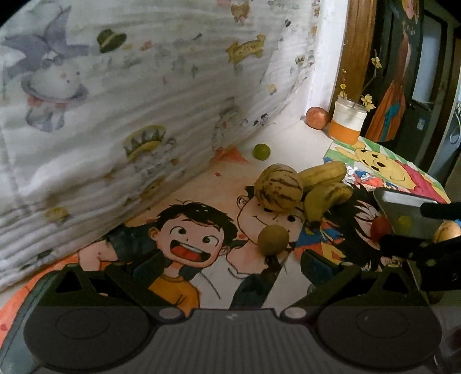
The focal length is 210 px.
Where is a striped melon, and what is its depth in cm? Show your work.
Location: (279, 185)
Opposite edges: (254, 187), (302, 187)
Apparent span = 302 - 254 = 48 px
Physical span: about 5.1 cm
Distance from the camera = focal length * physical span / apparent span = 210 * 5.1 / 48 = 22.3 cm
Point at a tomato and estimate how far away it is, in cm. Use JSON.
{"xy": [381, 227], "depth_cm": 20.2}
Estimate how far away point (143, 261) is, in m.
0.108
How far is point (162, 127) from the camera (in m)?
0.144
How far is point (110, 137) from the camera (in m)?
0.112
